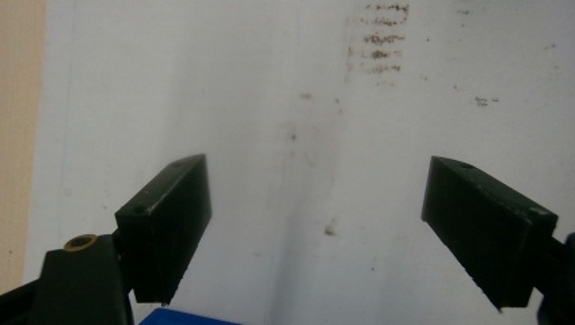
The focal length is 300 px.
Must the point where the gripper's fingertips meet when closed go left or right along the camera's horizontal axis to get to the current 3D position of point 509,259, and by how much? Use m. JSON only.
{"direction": "right", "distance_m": 0.042}

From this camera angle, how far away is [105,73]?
0.23m

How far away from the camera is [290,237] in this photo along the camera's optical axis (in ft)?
0.73

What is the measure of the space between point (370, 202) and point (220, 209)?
0.11 meters

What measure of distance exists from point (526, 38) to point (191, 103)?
24.7cm

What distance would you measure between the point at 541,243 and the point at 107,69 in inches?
10.76

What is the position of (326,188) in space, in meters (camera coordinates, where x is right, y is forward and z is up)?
(0.028, 0.219, -0.019)

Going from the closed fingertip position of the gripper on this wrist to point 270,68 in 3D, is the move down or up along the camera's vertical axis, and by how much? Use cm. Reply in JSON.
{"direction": "up", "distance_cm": 7.8}

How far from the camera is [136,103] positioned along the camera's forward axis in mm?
229

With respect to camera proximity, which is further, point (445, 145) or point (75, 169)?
point (75, 169)

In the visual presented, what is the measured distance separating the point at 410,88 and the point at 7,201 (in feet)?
1.10

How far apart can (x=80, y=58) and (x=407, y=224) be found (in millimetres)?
283

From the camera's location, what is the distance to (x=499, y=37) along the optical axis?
8.16 inches

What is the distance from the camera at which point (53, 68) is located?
234 millimetres

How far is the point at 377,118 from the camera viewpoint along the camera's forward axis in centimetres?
21.5

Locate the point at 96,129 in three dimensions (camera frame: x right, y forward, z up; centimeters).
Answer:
(-15.2, 23.2, 2.7)

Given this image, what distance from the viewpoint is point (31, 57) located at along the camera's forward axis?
0.773 feet

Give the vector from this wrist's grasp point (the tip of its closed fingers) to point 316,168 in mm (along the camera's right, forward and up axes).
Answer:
(12, 106, 3)

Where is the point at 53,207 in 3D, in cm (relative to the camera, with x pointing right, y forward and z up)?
(-19.0, 23.7, -3.7)

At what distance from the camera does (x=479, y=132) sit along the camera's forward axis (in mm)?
210

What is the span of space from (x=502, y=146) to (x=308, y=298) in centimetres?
18.0

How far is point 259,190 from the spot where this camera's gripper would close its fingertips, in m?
0.12

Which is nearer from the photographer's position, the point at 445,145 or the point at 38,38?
the point at 445,145

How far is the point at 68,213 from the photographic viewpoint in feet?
0.78
